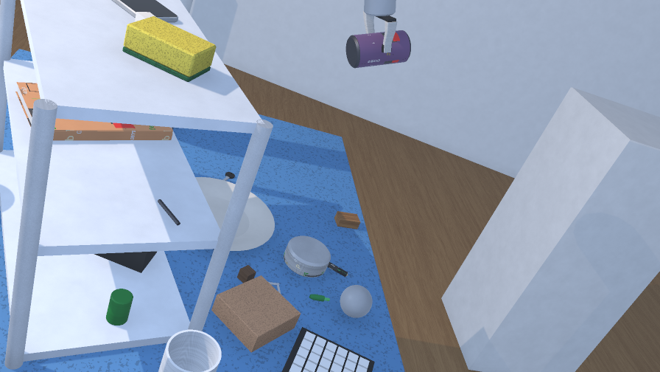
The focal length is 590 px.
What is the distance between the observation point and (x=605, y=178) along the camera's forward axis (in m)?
1.99

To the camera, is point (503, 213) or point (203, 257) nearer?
point (203, 257)

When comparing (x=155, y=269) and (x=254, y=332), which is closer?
(x=254, y=332)

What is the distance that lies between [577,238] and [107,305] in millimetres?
1764

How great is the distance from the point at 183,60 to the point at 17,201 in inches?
18.13

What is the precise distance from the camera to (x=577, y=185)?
209.4 cm

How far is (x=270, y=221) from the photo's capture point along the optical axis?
45.64 inches

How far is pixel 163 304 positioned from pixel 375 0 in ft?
2.25

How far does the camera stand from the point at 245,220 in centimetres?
115.1

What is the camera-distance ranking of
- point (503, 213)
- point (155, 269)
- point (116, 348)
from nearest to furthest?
point (116, 348), point (155, 269), point (503, 213)

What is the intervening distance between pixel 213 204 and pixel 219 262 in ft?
1.29

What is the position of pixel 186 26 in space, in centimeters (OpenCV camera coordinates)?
(-21.0, -23.3, 85.7)

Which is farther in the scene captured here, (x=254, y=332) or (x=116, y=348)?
(x=254, y=332)

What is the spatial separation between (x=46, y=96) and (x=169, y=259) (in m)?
0.47

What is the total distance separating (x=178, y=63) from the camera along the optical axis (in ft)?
2.28

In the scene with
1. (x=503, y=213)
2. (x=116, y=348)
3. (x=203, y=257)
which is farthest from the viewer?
(x=503, y=213)

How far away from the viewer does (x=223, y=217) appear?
1.13 m

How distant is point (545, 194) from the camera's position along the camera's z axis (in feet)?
7.40

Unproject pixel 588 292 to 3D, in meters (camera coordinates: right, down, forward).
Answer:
(1.009, 0.416, 2.289)

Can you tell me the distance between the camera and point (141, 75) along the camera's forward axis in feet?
2.22

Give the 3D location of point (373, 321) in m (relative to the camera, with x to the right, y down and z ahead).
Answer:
(0.078, 0.241, 1.045)

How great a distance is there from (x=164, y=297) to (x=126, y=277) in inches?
2.67

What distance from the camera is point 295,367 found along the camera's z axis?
873mm
